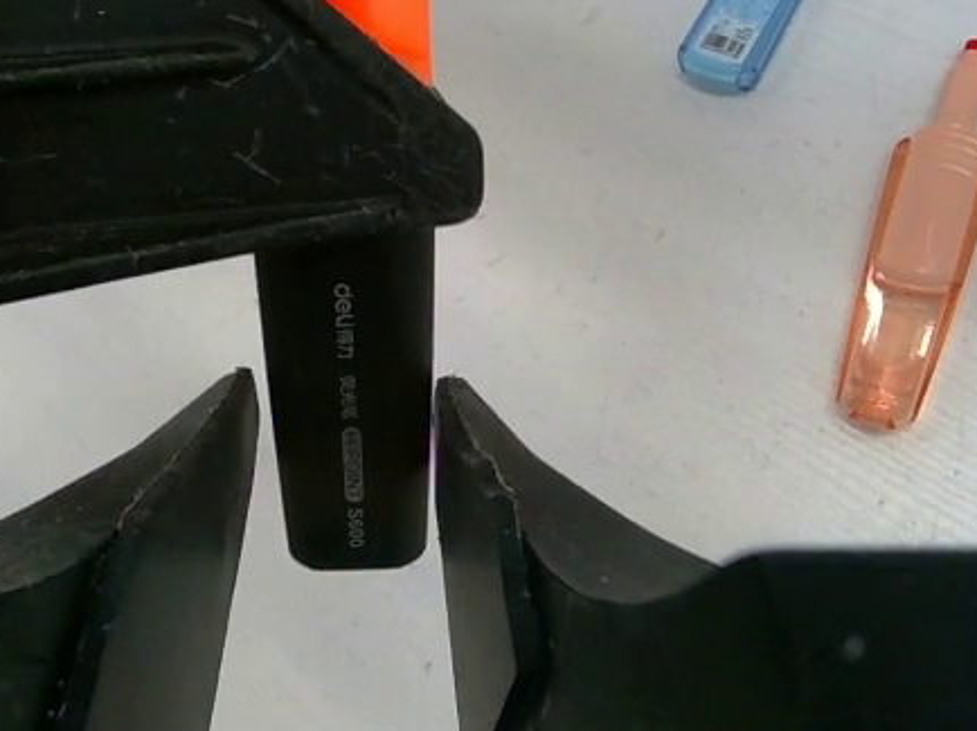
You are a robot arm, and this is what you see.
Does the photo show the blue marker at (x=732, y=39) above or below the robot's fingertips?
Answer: above
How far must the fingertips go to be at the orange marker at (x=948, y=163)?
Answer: about 19.7 centimetres
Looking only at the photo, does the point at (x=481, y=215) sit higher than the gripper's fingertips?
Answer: yes
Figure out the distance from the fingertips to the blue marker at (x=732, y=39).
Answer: about 20.3 centimetres
